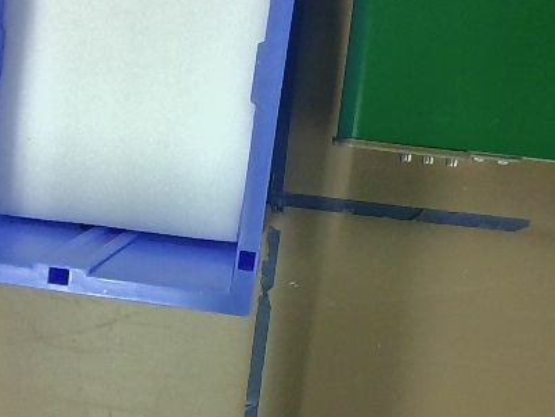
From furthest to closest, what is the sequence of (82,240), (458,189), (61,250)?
1. (458,189)
2. (82,240)
3. (61,250)

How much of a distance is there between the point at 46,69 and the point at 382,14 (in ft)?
0.717

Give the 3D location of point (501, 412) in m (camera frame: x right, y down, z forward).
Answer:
(0.168, 0.153, 0.481)

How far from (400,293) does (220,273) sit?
0.526 feet

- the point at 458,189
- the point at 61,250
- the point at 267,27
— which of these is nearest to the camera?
the point at 267,27

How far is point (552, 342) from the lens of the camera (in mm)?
475

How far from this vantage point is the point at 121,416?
480 millimetres

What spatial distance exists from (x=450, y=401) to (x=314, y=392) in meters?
0.102

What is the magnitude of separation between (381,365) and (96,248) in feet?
0.748

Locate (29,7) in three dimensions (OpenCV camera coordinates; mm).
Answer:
(-161, -131, 416)

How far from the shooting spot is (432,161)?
1.466ft

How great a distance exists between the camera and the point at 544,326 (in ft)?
1.555

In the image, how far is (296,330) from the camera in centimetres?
47.4

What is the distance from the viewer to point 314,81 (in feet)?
1.490

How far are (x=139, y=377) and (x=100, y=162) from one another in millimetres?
166

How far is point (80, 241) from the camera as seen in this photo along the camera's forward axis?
398 millimetres

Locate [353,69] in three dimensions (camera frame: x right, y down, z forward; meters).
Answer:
(0.046, -0.083, 0.388)

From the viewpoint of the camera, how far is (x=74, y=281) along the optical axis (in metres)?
0.327

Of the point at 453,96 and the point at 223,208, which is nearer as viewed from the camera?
the point at 453,96

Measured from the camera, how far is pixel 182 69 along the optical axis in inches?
16.64

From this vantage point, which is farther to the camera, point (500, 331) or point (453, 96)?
point (500, 331)

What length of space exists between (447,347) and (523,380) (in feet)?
0.206
